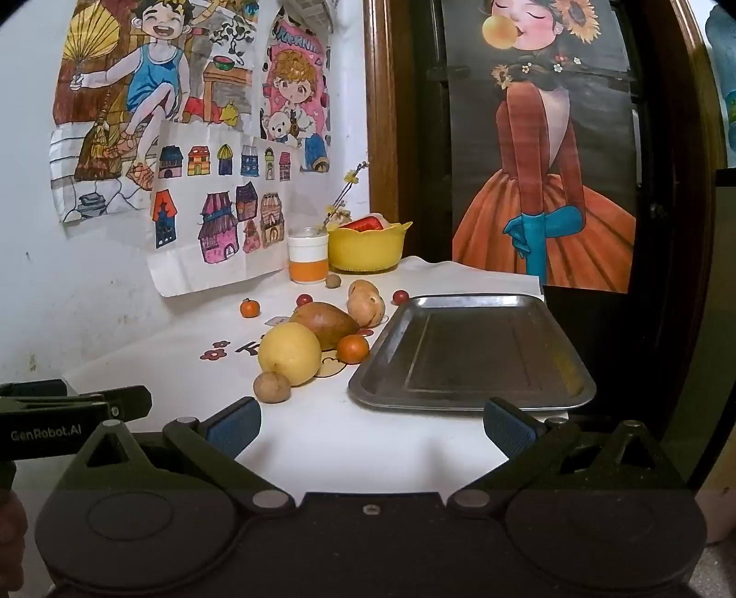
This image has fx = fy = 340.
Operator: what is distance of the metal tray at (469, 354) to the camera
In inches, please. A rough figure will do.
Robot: 14 inches
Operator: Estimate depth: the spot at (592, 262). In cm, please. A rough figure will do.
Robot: 89 centimeters
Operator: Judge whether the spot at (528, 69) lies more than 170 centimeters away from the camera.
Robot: no
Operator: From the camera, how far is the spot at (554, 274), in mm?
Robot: 946 millimeters
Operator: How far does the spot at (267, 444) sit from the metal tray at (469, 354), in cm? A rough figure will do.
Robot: 22 centimeters
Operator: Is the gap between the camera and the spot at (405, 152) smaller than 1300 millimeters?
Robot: yes
